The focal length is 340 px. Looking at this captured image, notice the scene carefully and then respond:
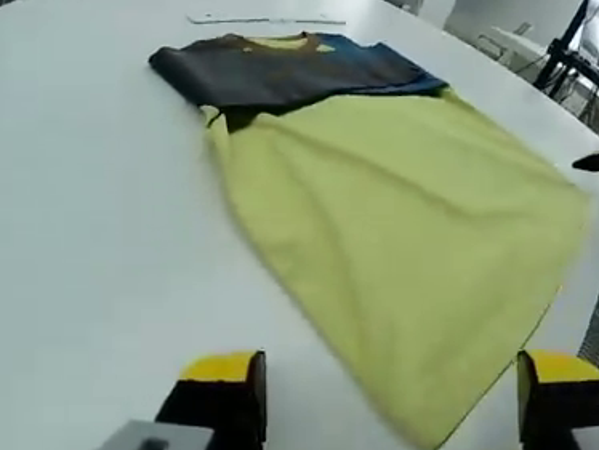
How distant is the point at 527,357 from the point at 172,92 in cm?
31.3

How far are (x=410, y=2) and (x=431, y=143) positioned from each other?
3.04 m

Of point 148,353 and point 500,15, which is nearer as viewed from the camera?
point 148,353

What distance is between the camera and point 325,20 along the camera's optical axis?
1.772ft

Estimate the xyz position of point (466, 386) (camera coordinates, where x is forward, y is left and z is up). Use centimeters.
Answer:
(13.9, -7.8, -8.3)

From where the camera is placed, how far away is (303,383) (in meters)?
0.14

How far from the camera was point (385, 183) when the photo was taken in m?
0.23

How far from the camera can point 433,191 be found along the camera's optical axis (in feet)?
0.78

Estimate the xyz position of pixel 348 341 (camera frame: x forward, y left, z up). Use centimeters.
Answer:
(15.2, -2.1, -5.5)

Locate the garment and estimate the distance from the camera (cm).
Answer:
(388, 197), 22.2 cm

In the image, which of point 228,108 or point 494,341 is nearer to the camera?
point 494,341

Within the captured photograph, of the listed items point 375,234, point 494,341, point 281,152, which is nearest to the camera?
point 494,341

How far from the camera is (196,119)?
0.25m

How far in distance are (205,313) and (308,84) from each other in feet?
0.80

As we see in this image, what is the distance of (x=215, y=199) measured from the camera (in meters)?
0.20

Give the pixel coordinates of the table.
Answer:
[36,189]

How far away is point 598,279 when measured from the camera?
0.20 metres

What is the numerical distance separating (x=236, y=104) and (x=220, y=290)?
0.15 meters

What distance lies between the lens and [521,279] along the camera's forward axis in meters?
0.19
